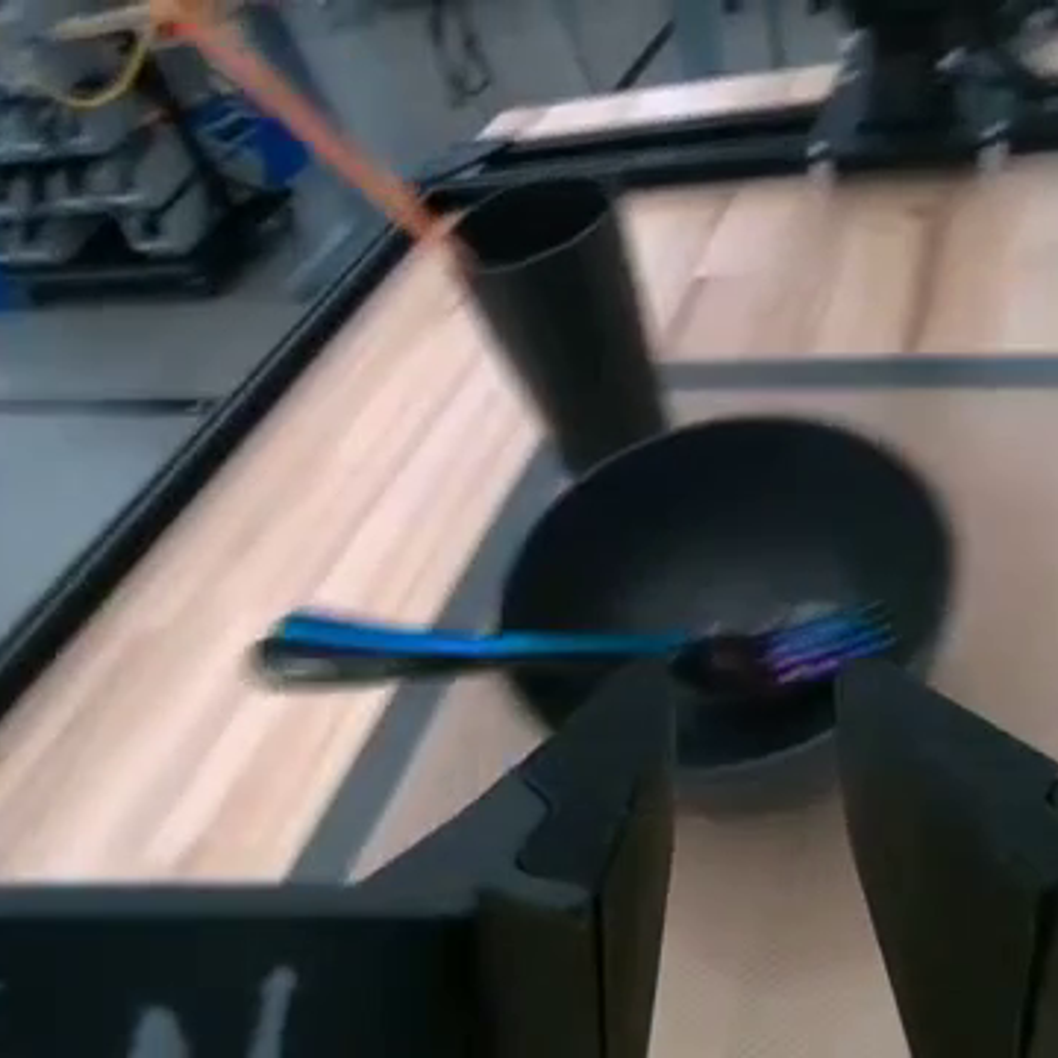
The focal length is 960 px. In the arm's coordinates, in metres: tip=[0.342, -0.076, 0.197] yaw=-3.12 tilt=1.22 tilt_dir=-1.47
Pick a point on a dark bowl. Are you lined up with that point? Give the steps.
Dark bowl: pixel (756, 518)
Spot straight below the gripper: below the picture
Offset right in the picture: about -0.009 m
Offset up in the picture: about 0.212 m
Picture right, in the arm's axes = (cos(yaw), sin(yaw)) = (cos(-3.12), sin(-3.12)) = (-1.000, -0.022)
Picture up, in the arm's axes = (-sin(yaw), cos(yaw)) = (0.022, -1.000)
Move = offset right * picture right + offset up * picture up = -0.009 * (-1.000, -0.022) + 0.212 * (0.022, -1.000) = (0.014, -0.212) m
Target = tip + move = (0.342, -0.076) + (0.014, -0.212) = (0.356, -0.288) m
Distance to move = sqrt(0.014^2 + (-0.212)^2) = 0.212 m
Lined up (within 0.02 m)? 0.212 >= 0.02, so no
